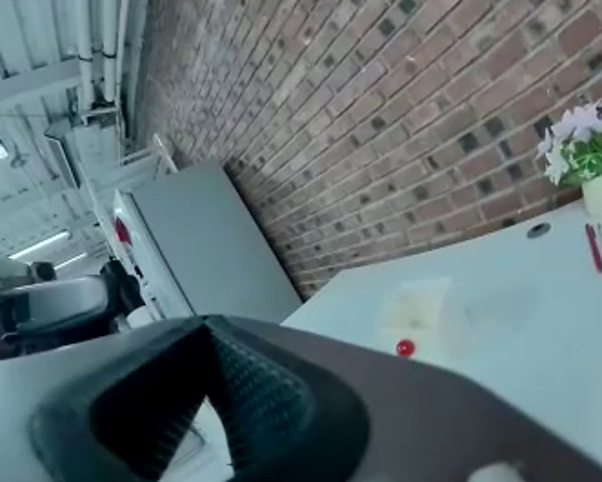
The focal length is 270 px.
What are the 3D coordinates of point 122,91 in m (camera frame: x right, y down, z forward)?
(-1.549, -1.330, 1.867)

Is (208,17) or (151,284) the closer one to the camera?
(208,17)

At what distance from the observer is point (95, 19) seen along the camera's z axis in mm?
951

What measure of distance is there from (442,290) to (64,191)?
13.228ft

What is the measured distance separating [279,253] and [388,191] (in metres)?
0.750

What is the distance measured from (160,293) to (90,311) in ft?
4.210

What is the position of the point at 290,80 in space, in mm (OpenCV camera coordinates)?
(-10, -555, 881)

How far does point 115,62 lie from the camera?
1265mm

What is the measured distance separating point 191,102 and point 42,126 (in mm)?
1839

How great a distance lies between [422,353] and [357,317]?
32.0 cm

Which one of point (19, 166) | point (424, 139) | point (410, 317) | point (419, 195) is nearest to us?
point (410, 317)

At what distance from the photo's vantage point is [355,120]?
827 millimetres

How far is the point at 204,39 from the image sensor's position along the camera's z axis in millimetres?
991

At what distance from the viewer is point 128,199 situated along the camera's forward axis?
1.018 m

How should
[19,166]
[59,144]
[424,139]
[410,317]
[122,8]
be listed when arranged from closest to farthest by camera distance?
[410,317], [424,139], [122,8], [19,166], [59,144]

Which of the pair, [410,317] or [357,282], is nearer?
[410,317]

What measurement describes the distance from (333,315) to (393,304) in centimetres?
34.8

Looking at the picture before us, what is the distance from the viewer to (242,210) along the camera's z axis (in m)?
1.346

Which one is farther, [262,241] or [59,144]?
[59,144]

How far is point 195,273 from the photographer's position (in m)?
1.141

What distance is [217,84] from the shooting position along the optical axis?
1118mm

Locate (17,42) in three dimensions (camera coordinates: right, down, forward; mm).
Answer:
(-1775, -1257, 840)

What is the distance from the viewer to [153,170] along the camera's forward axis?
72.43 inches
